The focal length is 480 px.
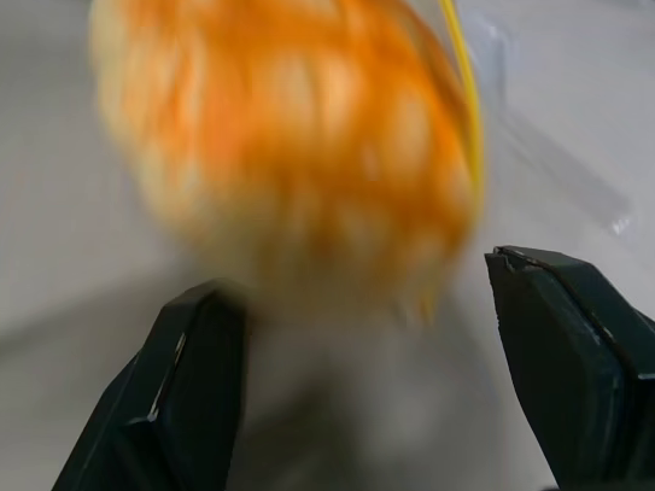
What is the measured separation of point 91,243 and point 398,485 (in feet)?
0.278

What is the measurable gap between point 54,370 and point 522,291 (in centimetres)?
8.6

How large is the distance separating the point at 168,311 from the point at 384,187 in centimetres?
4.2

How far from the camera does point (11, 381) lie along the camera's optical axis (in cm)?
8.5

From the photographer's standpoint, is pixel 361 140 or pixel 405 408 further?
pixel 405 408

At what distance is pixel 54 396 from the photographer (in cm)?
8.4

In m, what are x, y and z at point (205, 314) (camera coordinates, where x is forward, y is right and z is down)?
(0.079, -0.020, 0.011)

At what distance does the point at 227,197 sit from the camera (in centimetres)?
6.4

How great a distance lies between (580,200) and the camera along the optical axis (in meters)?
0.177

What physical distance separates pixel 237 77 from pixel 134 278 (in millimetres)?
58

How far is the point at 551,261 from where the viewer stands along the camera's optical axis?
0.080m

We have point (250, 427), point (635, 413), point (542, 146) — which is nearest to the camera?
point (635, 413)

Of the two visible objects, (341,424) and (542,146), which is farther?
(542,146)

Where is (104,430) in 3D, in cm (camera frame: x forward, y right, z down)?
(6.2, -2.9, 2.4)

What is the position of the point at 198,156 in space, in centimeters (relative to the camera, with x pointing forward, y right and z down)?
(6.3, -1.7, -1.2)

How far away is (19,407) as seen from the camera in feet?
0.270

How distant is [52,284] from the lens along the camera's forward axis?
0.322ft

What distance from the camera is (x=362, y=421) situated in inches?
3.97

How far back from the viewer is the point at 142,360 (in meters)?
0.070

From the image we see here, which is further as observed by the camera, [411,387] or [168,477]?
[411,387]

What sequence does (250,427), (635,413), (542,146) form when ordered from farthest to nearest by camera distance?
(542,146) → (250,427) → (635,413)

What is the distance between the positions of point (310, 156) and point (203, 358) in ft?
0.121

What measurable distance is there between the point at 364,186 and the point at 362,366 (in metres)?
0.055
